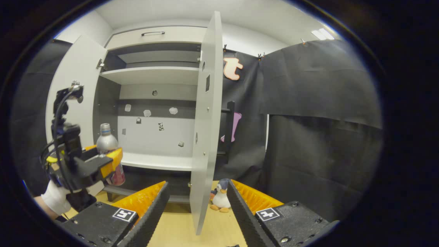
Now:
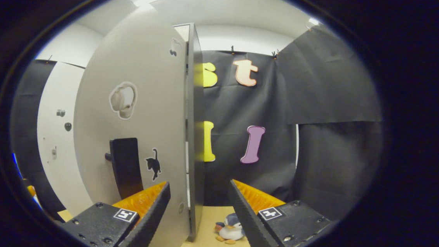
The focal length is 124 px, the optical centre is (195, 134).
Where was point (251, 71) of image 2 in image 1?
[237, 68]
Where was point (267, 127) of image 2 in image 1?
[243, 114]
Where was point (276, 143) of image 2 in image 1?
[250, 127]
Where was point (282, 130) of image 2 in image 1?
[255, 117]
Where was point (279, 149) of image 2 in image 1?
[251, 133]
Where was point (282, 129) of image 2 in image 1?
[255, 117]
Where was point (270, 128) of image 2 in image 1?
[245, 115]
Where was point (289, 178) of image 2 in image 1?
[260, 159]
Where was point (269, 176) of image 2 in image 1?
[243, 156]
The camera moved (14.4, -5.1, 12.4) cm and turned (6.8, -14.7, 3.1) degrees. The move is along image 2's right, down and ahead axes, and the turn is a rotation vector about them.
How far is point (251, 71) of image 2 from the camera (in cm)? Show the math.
In image 1: (237, 68)
Lens distortion: too large to triangulate
Estimated depth ≈ 71.3 cm
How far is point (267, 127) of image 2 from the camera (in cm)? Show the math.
In image 1: (243, 114)
Lens distortion: too large to triangulate
Estimated depth ≈ 68.8 cm
